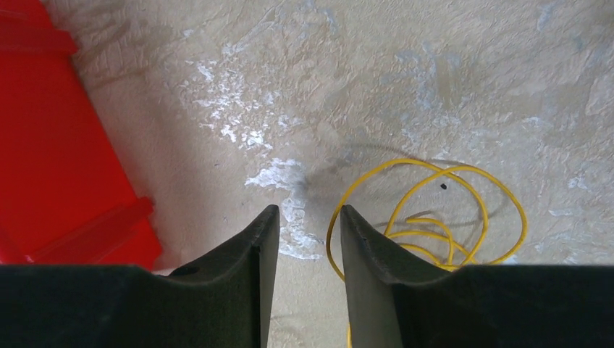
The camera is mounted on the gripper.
Of the point at (x=331, y=304) and the point at (x=282, y=16), the shallower in depth is the point at (x=282, y=16).
The additional distance from the camera to the point at (x=310, y=291), beyond the point at (x=386, y=51), is 0.046 meters.
From the viewpoint of this photo, the point at (x=271, y=80) is 0.150 meters away.
The distance of the point at (x=14, y=220) from the point at (x=271, y=80) is about 0.113 meters.
The distance from the camera to the point at (x=14, y=220) is 0.111 meters.
